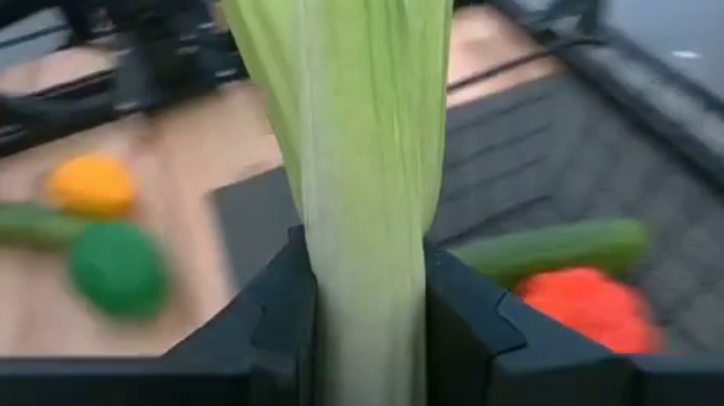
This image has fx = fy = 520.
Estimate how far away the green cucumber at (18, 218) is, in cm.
43.3
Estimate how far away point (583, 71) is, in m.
0.49
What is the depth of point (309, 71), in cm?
8.6
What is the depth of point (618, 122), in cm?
44.7
